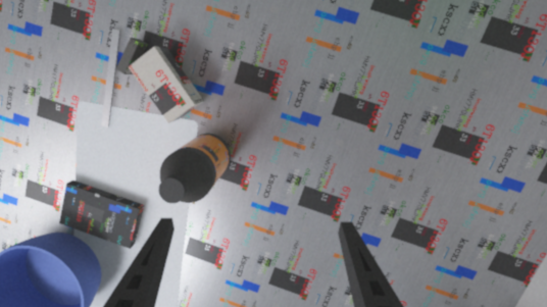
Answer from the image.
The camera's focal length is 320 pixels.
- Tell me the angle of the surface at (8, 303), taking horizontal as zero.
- 82°
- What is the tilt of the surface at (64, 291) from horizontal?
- 0°
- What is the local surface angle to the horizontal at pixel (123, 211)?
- 0°
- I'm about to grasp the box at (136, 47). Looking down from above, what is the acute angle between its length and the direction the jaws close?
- 61°
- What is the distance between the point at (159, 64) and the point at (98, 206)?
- 26.8 centimetres
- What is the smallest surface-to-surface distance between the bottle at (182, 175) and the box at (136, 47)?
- 13.7 centimetres
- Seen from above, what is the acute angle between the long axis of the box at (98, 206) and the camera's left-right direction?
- 18°
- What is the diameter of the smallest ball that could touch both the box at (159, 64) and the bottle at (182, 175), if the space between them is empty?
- 3.8 centimetres
